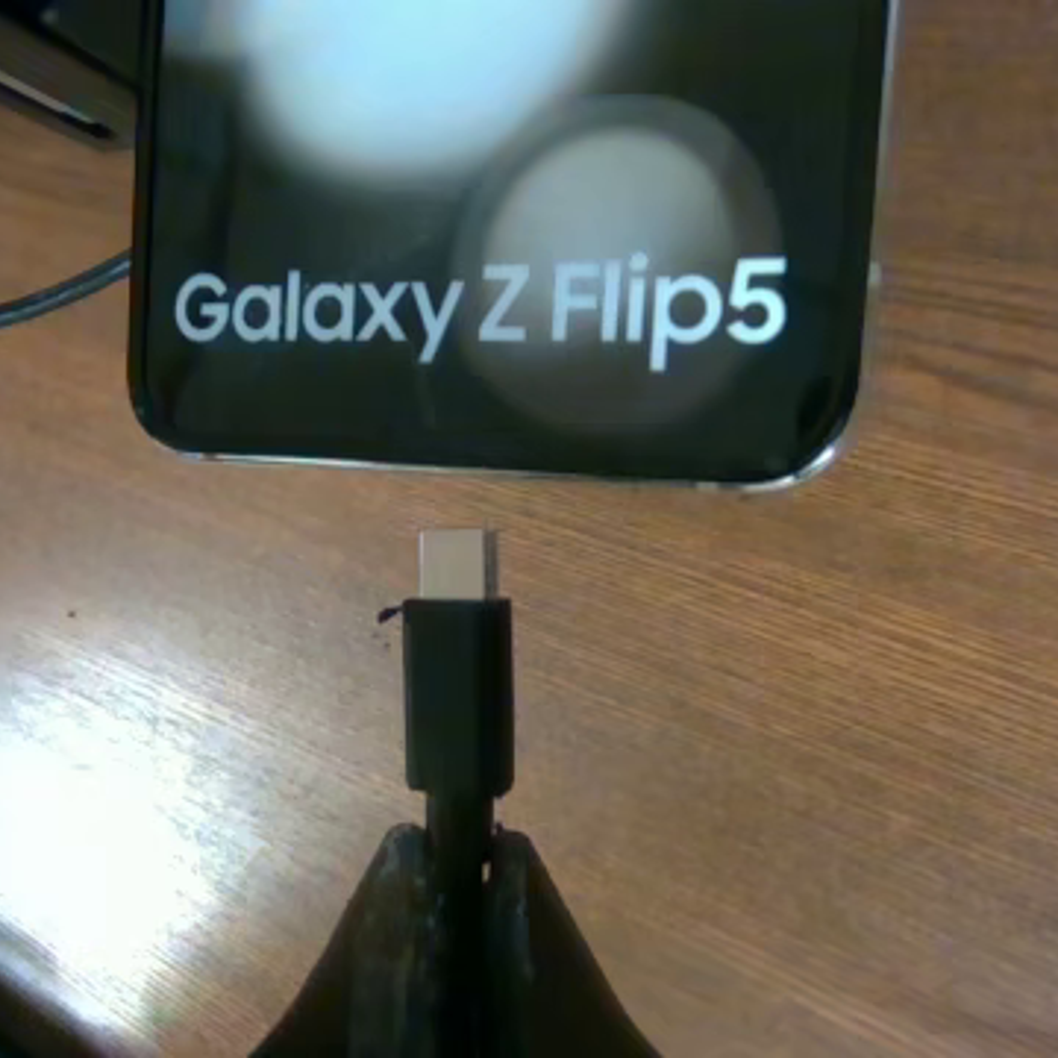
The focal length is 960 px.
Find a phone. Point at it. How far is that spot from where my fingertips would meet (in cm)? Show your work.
Where the fingertips would meet: pixel (471, 876), depth ≈ 9.5 cm
Phone: pixel (504, 207), depth ≈ 8.5 cm
Ahead = object depth - fingertip depth = 8.5 - 9.5 = -1.0 cm
Right of the fingertips ≈ 0.3 cm
Down from the fingertips ≈ -6.3 cm
Straight-line distance = √(ahead² + right² + down²) = √((-1.0)² + 0.3² + (-6.3)²) = 6.4 cm
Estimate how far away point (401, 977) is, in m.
0.06
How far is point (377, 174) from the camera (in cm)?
8.9
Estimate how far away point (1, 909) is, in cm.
38.2
